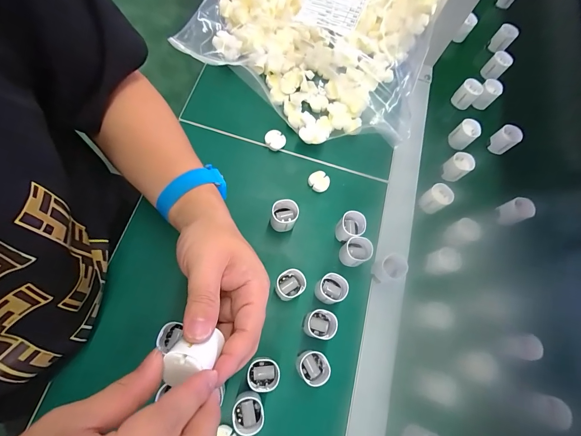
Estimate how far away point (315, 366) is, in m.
0.309
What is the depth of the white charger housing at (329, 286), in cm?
35.3
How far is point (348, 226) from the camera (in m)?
0.365
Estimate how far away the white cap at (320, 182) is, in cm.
40.8
